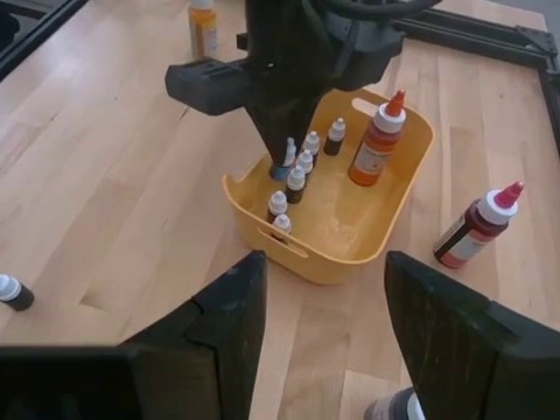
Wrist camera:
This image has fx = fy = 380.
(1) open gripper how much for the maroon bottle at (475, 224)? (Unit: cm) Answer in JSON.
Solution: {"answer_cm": 3.5}
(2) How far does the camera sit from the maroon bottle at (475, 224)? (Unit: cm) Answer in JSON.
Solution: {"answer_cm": 33.4}
